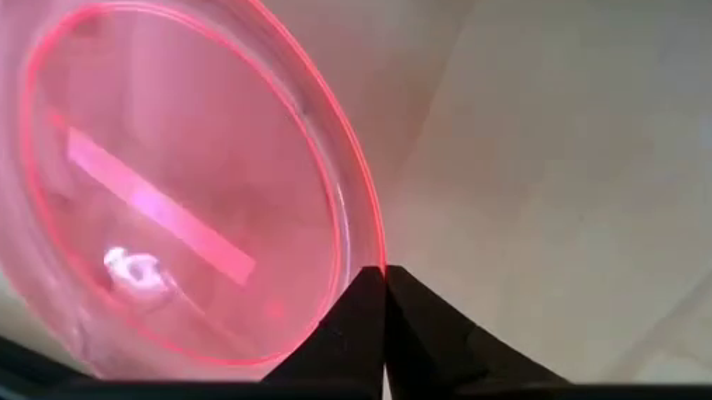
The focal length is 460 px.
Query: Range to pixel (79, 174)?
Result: approx. 151 millimeters
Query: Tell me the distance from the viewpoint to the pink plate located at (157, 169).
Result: approx. 144 millimeters
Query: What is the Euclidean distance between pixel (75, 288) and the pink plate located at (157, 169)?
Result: approx. 69 millimeters
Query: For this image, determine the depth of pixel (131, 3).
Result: approx. 127 millimeters
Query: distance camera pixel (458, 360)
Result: approx. 63 millimeters
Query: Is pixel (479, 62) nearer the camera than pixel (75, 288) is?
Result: yes
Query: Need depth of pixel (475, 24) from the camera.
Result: approx. 116 millimeters
